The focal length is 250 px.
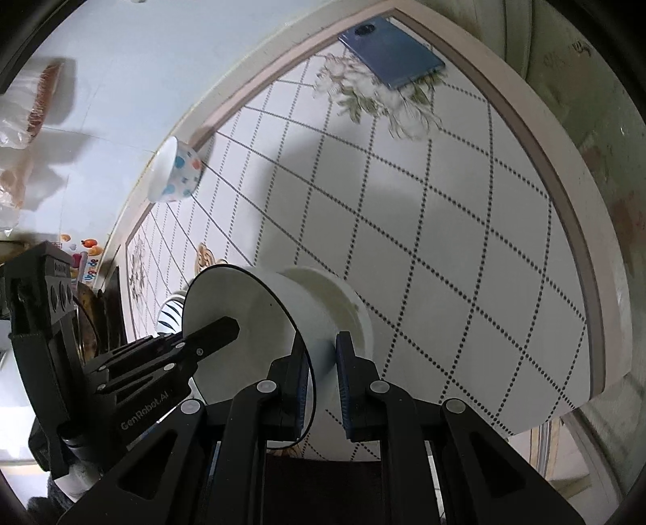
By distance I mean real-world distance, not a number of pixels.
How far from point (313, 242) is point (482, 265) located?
0.510ft

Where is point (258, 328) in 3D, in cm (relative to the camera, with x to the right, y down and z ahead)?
(-4.7, 4.1, 18.3)

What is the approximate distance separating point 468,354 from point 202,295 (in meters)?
0.203

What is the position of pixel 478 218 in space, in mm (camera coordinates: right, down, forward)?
(126, -44, 169)

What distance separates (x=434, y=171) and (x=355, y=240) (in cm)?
9.5

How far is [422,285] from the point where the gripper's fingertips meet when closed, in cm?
10.6

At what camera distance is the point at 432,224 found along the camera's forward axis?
7.40 inches

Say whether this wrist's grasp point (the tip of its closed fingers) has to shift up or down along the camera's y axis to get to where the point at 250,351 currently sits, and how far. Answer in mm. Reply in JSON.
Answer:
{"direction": "down", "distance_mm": 24}

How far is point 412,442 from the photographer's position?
0.168ft

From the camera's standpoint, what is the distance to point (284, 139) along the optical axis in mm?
268

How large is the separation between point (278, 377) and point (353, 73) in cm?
31.1

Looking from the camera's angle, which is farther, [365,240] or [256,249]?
[256,249]

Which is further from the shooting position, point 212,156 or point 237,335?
point 212,156

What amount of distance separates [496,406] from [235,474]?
0.211 metres

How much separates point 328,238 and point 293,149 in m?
0.119

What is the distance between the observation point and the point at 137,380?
3.85 inches

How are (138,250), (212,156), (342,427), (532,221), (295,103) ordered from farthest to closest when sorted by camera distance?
(138,250) > (212,156) > (295,103) > (342,427) > (532,221)

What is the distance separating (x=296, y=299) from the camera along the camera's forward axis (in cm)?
11.9

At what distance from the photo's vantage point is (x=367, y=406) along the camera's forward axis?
0.233ft

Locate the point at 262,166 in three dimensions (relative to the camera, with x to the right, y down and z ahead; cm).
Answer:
(-7.2, -13.2, 28.5)

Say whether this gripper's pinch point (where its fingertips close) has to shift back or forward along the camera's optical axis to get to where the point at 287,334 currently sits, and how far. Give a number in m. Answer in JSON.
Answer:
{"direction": "forward", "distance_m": 0.047}

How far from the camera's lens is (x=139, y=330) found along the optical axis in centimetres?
50.5

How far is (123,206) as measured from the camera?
1.613ft

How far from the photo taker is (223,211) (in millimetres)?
319

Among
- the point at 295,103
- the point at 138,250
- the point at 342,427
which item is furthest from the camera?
the point at 138,250

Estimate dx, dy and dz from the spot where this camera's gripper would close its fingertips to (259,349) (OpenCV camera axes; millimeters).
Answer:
(-48, 22, 53)

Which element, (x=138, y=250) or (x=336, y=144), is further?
(x=138, y=250)
